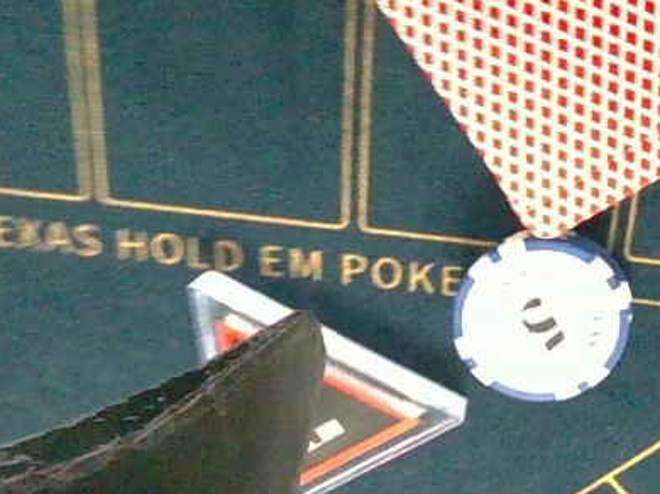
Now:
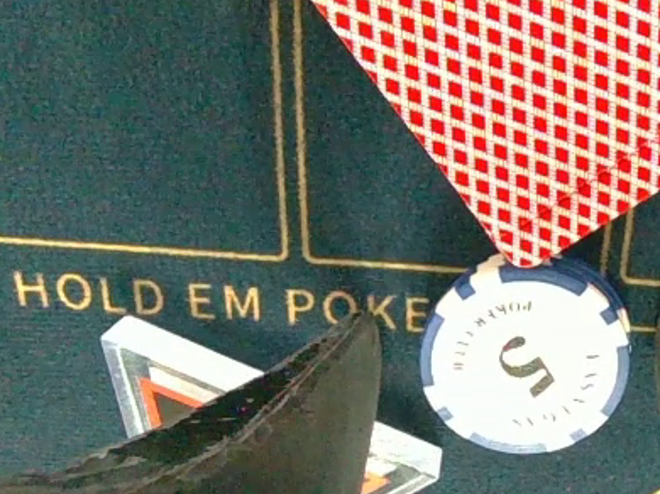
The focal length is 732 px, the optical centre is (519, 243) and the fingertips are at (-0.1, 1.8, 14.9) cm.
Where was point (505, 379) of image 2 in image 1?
[524, 334]
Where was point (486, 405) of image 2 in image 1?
[508, 355]
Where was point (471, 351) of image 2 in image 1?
[496, 308]
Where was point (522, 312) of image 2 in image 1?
[541, 277]
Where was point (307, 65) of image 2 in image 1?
[375, 67]
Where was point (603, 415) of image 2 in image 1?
[605, 369]
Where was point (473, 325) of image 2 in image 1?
[499, 286]
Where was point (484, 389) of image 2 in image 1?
[507, 341]
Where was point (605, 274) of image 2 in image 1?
[611, 251]
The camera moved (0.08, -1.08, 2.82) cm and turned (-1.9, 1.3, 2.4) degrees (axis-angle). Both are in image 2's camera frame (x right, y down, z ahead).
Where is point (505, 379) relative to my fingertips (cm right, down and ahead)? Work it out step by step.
Same point in image 1: (524, 334)
Lens distortion: small
Without the rotation = (524, 334) rotated by (1.9, -1.3, -2.4) degrees = (511, 310)
Shift in y = 310 − 379 = -69 px
Pixels from centre = 310 − 243 = 67 px
Depth = (focal length × move down − pixels from centre × move ahead) / shift = (732 × (-1.08) − 67 × 2.82) / (-69) = (-790.56 − 188.94) / (-69) = -979.5 / (-69) = 14.2 cm
Right of the camera = (x − centre x) × depth / focal length = (505 − 519) × 14.2 / 732 = -0.3 cm
Down from the camera = (y − centre y) × depth / focal length = (379 − 243) × 14.2 / 732 = 2.6 cm
Offset = (right, down, depth) − fingertips = (-0.3, 2.6, 14.2) − (-0.1, 1.8, 14.9) = (-0.2, 0.8, -0.7) cm
Between the fingers? yes
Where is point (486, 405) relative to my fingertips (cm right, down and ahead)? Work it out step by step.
Same point in image 1: (508, 355)
Lens distortion: small
Without the rotation = (508, 355) rotated by (1.9, -1.3, -2.4) degrees = (496, 331)
Shift in y = 331 − 405 = -74 px
Pixels from centre = 331 − 243 = 88 px
Depth = (focal length × move down − pixels from centre × move ahead) / shift = (732 × (-1.08) − 88 × 2.82) / (-74) = (-790.56 − 248.16) / (-74) = -1038.72 / (-74) = 14.0 cm
Right of the camera = (x − centre x) × depth / focal length = (486 − 519) × 14.0 / 732 = -0.6 cm
Down from the camera = (y − centre y) × depth / focal length = (405 − 243) × 14.0 / 732 = 3.1 cm
Offset = (right, down, depth) − fingertips = (-0.6, 3.1, 14.0) − (-0.1, 1.8, 14.9) = (-0.5, 1.3, -0.9) cm
Between the fingers? yes
